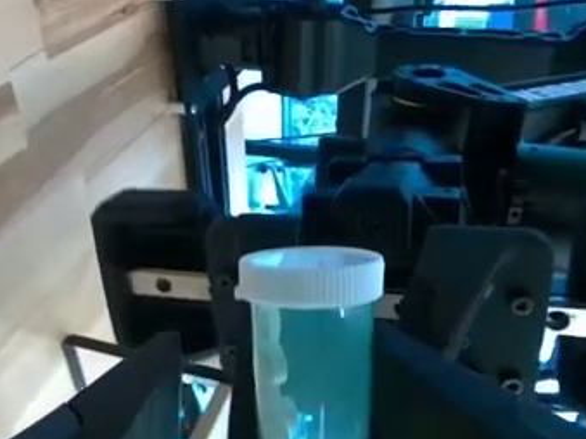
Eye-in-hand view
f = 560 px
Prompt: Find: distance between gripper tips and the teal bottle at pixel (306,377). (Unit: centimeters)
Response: 1.2 cm

